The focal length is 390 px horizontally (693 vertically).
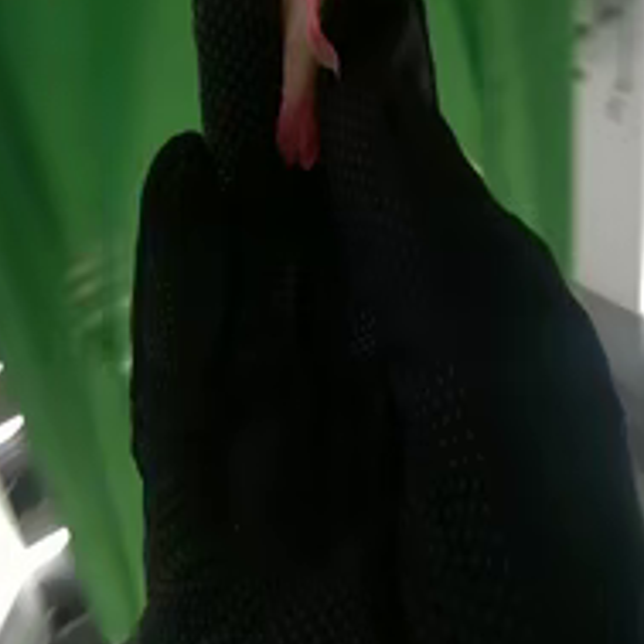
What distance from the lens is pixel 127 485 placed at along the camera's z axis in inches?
48.08

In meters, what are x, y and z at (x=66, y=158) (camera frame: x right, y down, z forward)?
(-0.682, -0.246, 1.018)

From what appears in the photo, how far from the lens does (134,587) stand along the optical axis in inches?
51.66

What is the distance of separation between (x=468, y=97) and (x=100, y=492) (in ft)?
4.505

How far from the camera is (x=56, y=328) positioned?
1.073 m

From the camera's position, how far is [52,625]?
3187mm

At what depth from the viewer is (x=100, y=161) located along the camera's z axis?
41.08 inches

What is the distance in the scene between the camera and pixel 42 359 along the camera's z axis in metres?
1.072

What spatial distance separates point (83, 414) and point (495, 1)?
56.93 inches

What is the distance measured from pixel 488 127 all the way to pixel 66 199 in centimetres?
129.4

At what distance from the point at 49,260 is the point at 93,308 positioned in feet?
0.420

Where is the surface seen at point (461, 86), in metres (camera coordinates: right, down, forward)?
(0.459, -0.435, 1.246)

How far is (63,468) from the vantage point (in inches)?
44.89

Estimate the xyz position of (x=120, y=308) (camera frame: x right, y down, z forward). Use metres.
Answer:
(-0.584, -0.023, 1.118)

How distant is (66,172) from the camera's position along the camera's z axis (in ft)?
3.356

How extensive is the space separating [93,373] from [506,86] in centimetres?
138.6

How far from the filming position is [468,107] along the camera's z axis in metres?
1.263

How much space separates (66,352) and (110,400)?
0.458 ft
